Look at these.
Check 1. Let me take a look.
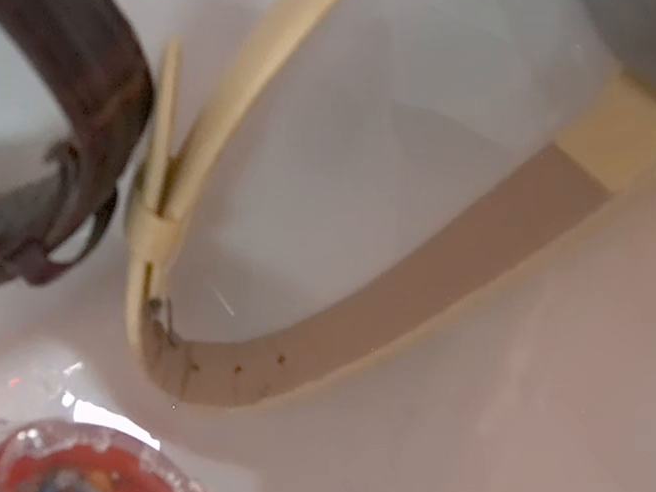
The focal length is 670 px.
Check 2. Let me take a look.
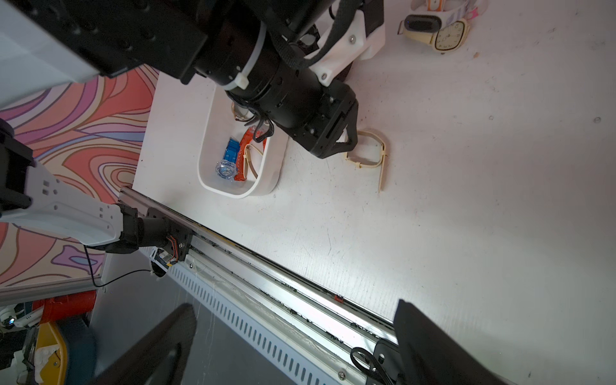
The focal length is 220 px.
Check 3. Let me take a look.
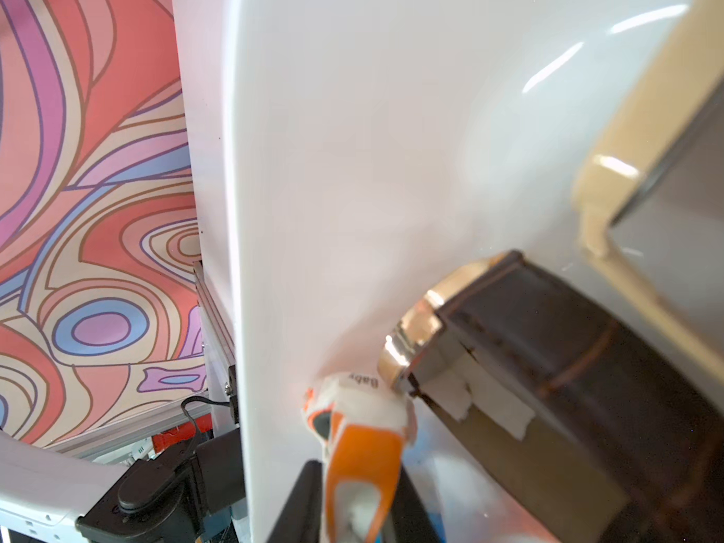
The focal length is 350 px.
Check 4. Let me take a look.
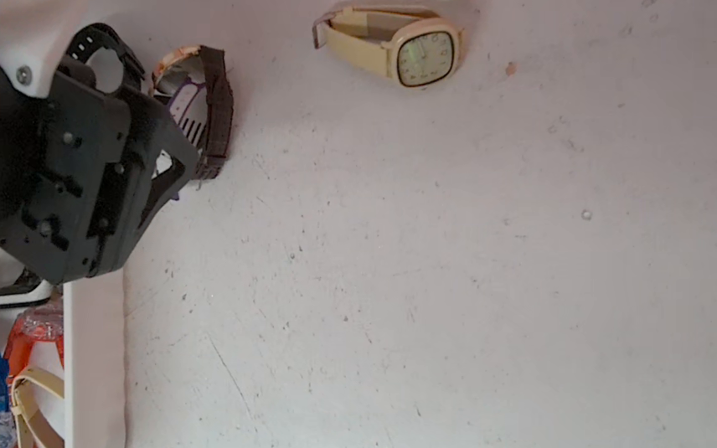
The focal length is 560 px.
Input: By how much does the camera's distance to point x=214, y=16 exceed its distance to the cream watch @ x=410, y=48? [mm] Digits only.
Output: 57
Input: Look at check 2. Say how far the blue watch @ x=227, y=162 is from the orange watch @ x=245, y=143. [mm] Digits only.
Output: 51
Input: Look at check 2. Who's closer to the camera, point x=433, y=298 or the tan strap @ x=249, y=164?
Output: point x=433, y=298
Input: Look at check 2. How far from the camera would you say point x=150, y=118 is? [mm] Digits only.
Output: 639
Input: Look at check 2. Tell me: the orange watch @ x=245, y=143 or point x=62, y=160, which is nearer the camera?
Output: orange watch @ x=245, y=143
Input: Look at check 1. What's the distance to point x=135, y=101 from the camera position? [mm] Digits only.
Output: 83
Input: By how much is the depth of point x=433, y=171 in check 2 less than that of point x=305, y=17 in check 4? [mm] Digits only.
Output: 70
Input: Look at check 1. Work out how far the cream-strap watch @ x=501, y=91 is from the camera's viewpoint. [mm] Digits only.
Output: 92
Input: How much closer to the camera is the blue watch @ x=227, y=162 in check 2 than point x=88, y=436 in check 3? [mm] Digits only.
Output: 200
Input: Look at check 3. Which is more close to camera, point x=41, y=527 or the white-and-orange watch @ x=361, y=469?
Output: white-and-orange watch @ x=361, y=469
